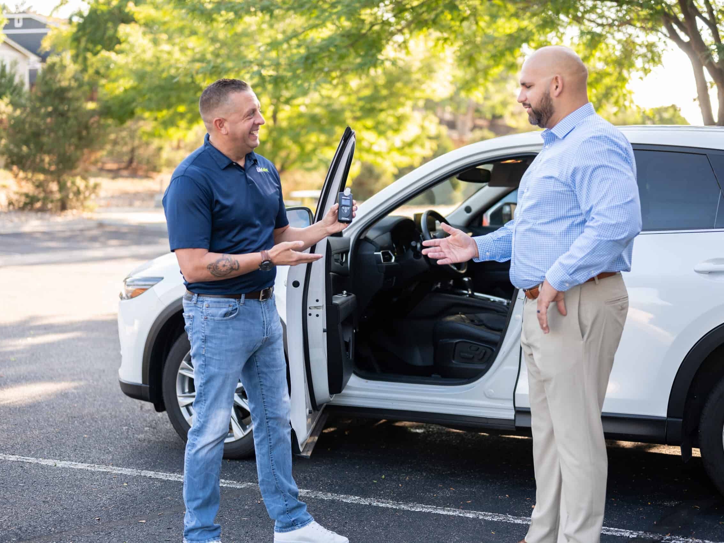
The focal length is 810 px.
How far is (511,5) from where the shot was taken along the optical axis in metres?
9.39

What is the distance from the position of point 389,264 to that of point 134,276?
147 cm

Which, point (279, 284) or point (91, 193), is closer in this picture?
point (279, 284)

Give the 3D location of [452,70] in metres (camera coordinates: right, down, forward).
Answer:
(2.40, -5.31, 21.35)

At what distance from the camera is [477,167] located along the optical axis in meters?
4.33

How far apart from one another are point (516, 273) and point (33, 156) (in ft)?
64.4

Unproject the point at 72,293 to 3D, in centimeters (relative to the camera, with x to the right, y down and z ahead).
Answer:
(-372, 28, 1047)

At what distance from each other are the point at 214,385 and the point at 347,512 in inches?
44.0

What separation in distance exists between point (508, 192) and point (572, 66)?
9.76 feet

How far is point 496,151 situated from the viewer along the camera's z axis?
4.04 meters

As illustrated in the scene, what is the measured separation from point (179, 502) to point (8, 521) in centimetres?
77

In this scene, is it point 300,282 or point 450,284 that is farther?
point 450,284

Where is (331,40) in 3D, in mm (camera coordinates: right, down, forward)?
(-384, -2883, 10088)

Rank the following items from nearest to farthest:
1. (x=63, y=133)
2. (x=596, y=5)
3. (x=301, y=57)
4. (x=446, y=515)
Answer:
(x=446, y=515) < (x=596, y=5) < (x=301, y=57) < (x=63, y=133)

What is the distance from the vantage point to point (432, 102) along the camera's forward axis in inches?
1549

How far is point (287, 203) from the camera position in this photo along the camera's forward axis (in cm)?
2328

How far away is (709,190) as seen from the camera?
12.2 ft

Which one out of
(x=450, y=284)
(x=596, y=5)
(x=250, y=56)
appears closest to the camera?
(x=450, y=284)

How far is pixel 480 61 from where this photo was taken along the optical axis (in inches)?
459

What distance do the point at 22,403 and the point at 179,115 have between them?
14769mm

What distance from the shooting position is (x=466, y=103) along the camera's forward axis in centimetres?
4243

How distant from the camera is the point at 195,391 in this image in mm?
3289

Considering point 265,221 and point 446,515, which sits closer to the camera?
point 265,221
